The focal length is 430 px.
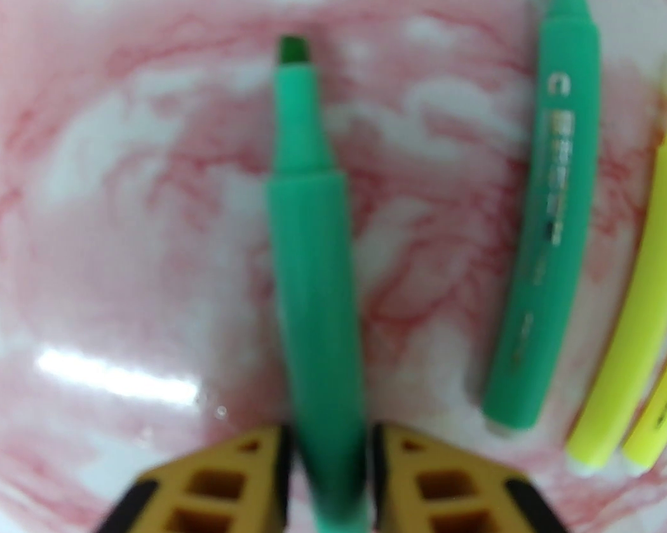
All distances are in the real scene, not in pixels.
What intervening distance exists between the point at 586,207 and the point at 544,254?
1.4 centimetres

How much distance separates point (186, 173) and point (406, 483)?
0.072 metres

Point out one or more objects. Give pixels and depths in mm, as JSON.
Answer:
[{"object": "uncapped green pen", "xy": [311, 235], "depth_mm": 71}]

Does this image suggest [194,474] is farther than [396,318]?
No

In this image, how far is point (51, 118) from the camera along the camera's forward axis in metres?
0.073

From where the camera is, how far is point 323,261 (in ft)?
0.236

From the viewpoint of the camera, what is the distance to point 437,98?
8.0 cm

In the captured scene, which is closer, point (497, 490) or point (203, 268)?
point (497, 490)

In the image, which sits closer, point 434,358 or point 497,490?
point 497,490

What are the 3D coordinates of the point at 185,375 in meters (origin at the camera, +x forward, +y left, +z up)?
(0.091, 0.034, -0.025)

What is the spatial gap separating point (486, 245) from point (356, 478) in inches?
2.33

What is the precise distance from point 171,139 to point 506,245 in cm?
7.5

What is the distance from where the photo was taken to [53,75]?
0.071 m

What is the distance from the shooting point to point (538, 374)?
0.084 metres

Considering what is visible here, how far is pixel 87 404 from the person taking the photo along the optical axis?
9.1cm

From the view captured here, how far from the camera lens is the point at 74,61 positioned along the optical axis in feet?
0.232

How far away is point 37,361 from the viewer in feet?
0.287

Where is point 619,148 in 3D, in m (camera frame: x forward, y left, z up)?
(0.086, -0.074, 0.029)
